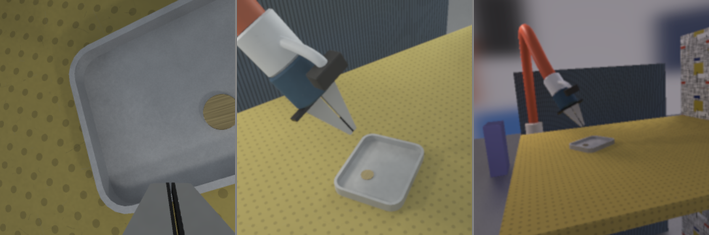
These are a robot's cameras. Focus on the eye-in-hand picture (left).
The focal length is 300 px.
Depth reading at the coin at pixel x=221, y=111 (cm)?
Roughly 16.8 cm.
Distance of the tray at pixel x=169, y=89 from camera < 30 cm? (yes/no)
Yes
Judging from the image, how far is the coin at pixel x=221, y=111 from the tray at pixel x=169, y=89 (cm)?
Best guess: 3.5 cm.
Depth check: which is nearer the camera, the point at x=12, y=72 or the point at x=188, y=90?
The point at x=188, y=90 is closer to the camera.
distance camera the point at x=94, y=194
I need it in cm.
20.1 cm.
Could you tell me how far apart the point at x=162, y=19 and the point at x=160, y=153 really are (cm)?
approx 8.4 cm
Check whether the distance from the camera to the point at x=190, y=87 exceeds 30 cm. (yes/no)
No
